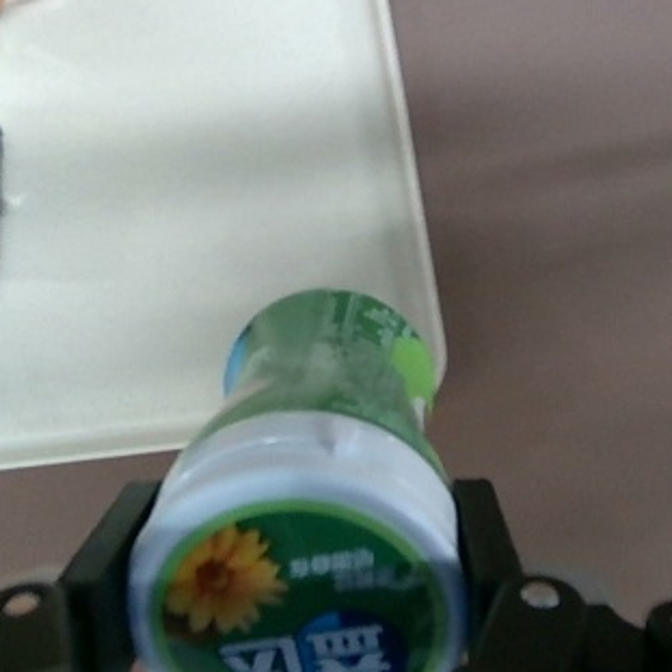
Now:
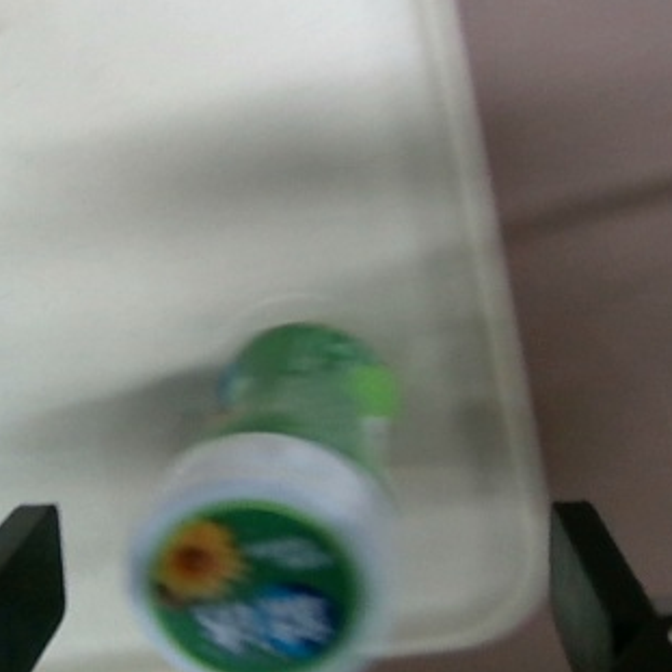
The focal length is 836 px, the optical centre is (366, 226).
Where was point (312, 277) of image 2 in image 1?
[287, 158]
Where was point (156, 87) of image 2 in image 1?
[185, 21]
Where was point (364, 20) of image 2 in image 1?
out of view
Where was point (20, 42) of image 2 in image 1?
out of view
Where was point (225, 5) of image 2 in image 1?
out of view
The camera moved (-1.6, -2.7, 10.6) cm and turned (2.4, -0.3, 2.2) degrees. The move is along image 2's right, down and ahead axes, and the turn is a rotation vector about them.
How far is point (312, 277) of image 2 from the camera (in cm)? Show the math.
Match in image 1: (287, 158)
Lens distortion: small
With the camera's turn undone = (287, 158) rotated by (-2.4, 0.3, -2.2) degrees = (290, 196)
Disparity in y = 196 - 277 = -81 px
Pixels from centre = 196 - 226 = -30 px
Depth = (focal length * move down - pixels from centre * move ahead) / disparity = (836 * (-2.7) - (-30) * 10.6) / (-81) = (-2257.2 - (-318)) / (-81) = -1939.2 / (-81) = 23.9 cm
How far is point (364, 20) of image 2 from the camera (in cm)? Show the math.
Match in image 1: out of view, so can't triangulate
Depth: about 21.5 cm
